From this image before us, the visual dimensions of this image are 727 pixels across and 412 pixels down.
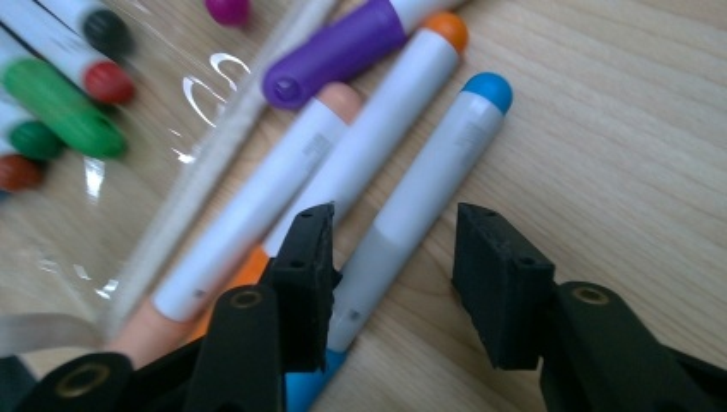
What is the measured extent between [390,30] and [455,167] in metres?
0.046

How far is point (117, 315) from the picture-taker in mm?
128

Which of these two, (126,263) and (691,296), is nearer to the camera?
(691,296)

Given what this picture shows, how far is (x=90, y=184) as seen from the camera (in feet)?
0.462

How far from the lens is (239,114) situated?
123 mm

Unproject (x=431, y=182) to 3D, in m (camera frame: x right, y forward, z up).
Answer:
(0.019, 0.103, 0.007)

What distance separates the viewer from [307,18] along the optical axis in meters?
0.124

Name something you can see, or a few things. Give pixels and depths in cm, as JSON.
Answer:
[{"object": "blue-capped marker", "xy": [429, 184], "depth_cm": 10.3}, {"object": "table", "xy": [618, 129], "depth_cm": 10.6}, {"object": "orange-capped marker", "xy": [378, 146], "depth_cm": 10.7}]

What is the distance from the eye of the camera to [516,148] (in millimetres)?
112

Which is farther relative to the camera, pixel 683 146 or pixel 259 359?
pixel 683 146

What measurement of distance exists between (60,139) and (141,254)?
0.058m

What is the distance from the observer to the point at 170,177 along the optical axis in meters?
0.134

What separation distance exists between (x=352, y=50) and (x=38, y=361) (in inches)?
6.26

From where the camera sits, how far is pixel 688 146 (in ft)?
0.336

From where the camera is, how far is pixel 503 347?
7.1cm

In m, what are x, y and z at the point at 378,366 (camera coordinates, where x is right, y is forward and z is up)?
(0.005, 0.112, -0.048)

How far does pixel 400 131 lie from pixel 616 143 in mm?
62

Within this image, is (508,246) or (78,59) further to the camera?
(78,59)
